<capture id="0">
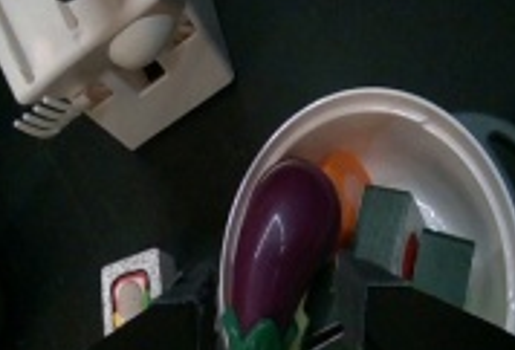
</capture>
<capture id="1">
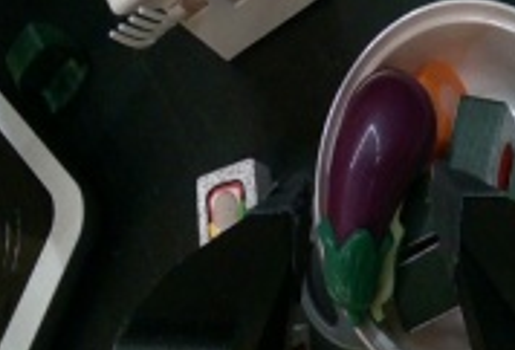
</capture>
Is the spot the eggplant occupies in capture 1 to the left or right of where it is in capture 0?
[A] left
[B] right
B
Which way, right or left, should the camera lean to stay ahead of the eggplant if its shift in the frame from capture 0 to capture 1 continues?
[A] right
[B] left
A
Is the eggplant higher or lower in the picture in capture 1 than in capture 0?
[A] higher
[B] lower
A
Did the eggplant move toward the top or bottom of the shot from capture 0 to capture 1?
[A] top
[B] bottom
A
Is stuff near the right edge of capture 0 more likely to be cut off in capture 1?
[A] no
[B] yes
B
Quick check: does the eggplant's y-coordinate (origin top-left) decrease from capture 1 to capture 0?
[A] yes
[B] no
B
